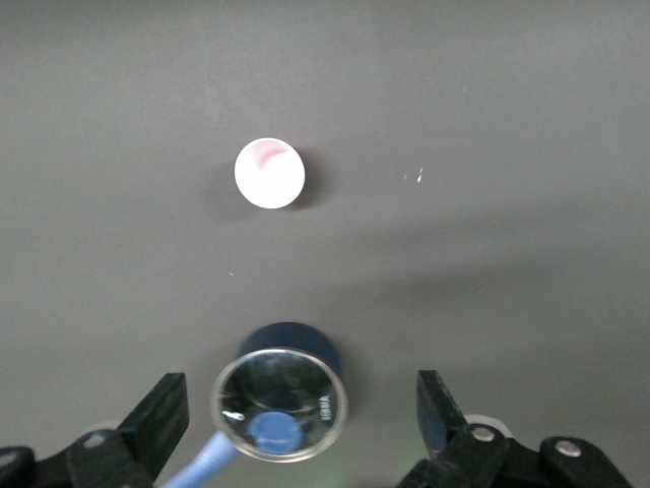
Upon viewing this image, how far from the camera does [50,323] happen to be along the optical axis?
0.568 metres

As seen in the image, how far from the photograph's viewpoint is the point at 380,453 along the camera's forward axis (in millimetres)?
627

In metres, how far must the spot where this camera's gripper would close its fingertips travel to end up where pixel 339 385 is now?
0.347

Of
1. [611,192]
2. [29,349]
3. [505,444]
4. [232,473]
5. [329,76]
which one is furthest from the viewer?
[232,473]

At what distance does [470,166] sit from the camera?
50.7 cm

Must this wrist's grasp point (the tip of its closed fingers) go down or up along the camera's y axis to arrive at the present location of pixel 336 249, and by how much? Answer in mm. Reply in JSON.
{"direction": "up", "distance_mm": 61}

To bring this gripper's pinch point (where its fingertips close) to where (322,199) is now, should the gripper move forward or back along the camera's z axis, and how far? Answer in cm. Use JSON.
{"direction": "forward", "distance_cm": 35.5}

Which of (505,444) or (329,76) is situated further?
(329,76)

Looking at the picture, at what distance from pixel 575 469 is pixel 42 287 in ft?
2.147

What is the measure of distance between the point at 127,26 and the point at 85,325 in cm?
40.7

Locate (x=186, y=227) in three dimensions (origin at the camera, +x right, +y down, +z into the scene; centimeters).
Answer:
(-19.1, -2.8, 53.0)

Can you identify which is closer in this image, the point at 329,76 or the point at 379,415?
the point at 329,76

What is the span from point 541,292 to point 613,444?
0.981 feet

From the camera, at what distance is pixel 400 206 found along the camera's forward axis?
0.521 meters

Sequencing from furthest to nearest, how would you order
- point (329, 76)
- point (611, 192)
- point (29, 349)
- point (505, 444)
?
1. point (29, 349)
2. point (611, 192)
3. point (329, 76)
4. point (505, 444)

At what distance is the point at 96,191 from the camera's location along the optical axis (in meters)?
0.517

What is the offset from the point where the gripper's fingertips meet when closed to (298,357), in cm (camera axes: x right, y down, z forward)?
(-2.9, 7.9, 34.8)

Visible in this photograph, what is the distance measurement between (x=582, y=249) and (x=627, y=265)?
0.230 feet

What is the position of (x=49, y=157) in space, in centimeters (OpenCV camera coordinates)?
(-36.1, -11.8, 50.5)

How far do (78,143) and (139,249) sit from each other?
15.3cm

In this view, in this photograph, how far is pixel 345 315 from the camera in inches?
22.15

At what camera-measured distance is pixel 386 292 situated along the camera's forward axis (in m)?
0.554

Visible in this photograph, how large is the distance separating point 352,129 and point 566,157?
27.7cm

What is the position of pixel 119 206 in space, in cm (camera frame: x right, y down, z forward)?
(-27.9, -5.5, 52.2)

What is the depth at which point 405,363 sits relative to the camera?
0.583 m

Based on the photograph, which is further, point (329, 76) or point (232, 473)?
point (232, 473)

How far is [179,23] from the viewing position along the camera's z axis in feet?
1.520
